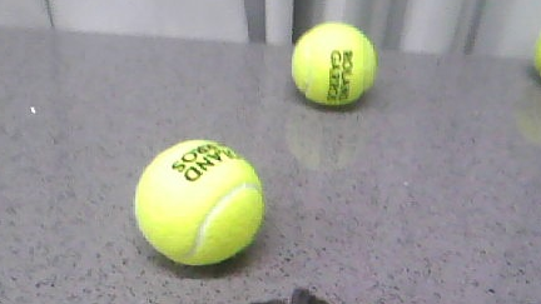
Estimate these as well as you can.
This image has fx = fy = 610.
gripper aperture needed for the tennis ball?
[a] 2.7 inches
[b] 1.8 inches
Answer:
a
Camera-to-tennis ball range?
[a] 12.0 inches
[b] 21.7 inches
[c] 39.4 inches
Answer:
a
